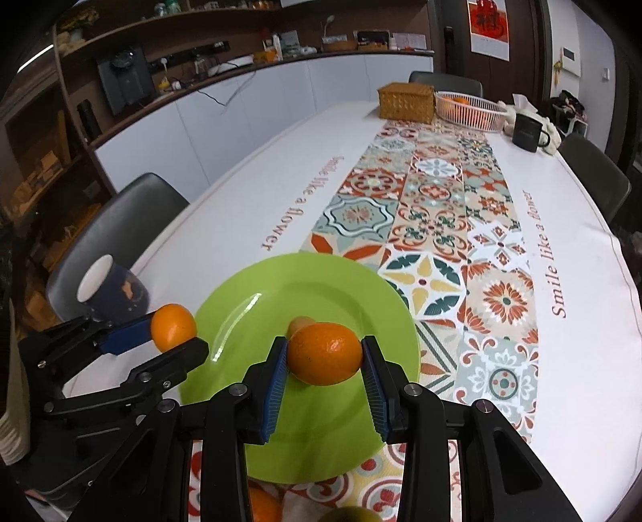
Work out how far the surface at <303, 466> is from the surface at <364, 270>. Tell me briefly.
Straight line: 184 millimetres.
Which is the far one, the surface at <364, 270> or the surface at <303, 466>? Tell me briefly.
I'd go with the surface at <364, 270>.
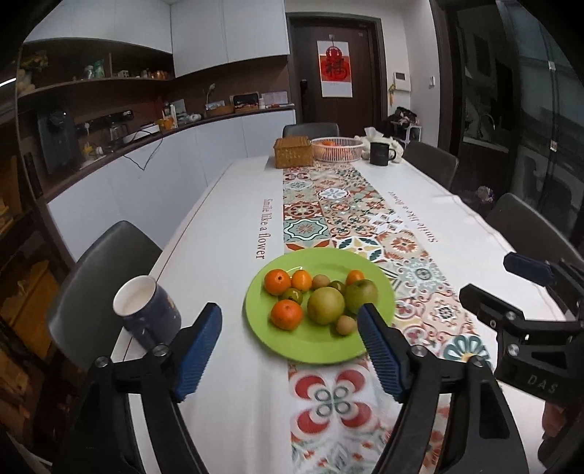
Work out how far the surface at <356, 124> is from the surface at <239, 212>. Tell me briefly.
Straight line: 2174 millimetres.
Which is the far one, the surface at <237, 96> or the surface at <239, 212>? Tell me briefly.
I'd go with the surface at <237, 96>.
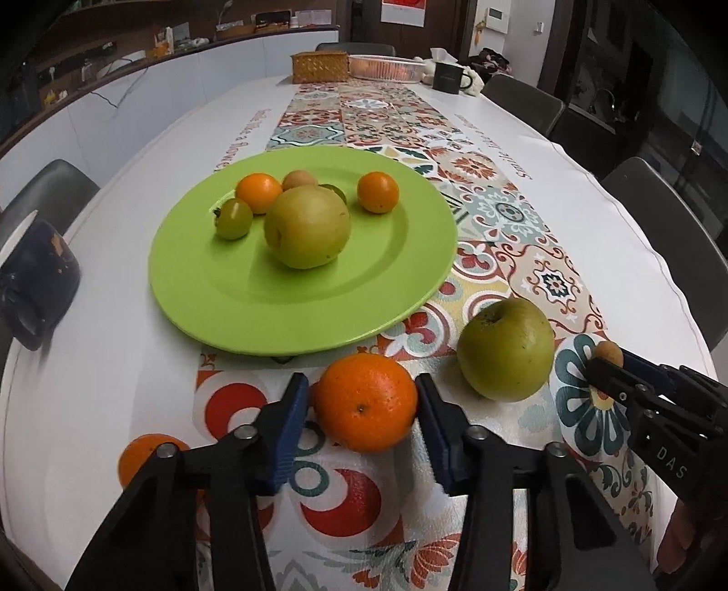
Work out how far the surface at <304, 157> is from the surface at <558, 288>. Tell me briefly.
Straight line: 251 millimetres.
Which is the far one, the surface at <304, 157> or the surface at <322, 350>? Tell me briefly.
I'd go with the surface at <304, 157>.
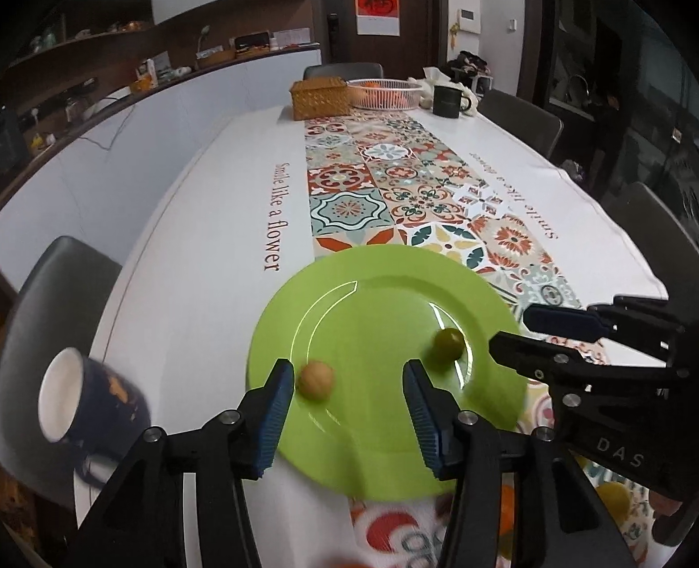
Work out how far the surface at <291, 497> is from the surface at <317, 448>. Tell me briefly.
Straight line: 46 millimetres.
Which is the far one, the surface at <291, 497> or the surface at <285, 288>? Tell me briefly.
I'd go with the surface at <285, 288>.
